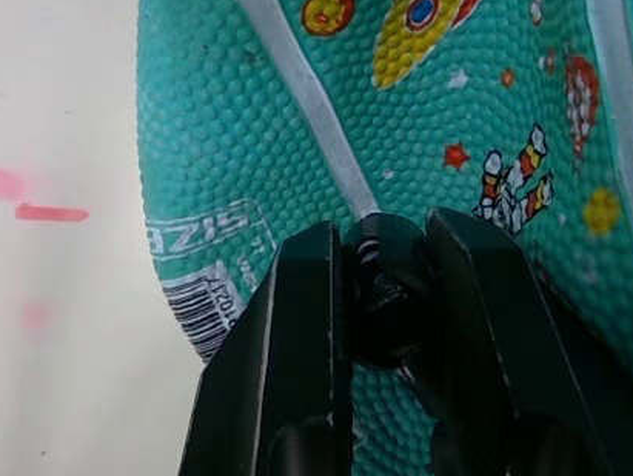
(1) The spot at (207, 23) is how far from the camera?
[A] 7.0 inches
[B] 3.5 inches
[C] 9.9 inches
[D] 4.9 inches
Solution: [B] 3.5 inches
(2) Range to the spot at (559, 298)?
[A] 3.0 inches
[B] 0.3 inches
[C] 1.4 inches
[D] 0.7 inches
Solution: [A] 3.0 inches
(3) Give me the depth of the spot at (68, 347).
[A] 2.9 inches
[B] 1.7 inches
[C] 5.1 inches
Solution: [C] 5.1 inches
(4) What's the distance from my viewpoint to the spot at (461, 116)?
[A] 8.7 inches
[B] 38.4 inches
[C] 18.3 inches
[D] 4.1 inches
Solution: [D] 4.1 inches
(5) From the camera's viewpoint, is the spot at (96, 395) closer in than the spot at (618, 171)?
[A] No
[B] Yes
Solution: [A] No
(6) What's the camera depth reading for the spot at (422, 375)?
[A] 1.6 inches
[B] 3.4 inches
[C] 0.7 inches
[D] 0.3 inches
Solution: [B] 3.4 inches
(7) Can you measure the spot at (96, 395) to the spot at (207, 23)?
[A] 2.1 inches
[B] 3.3 inches
Solution: [B] 3.3 inches
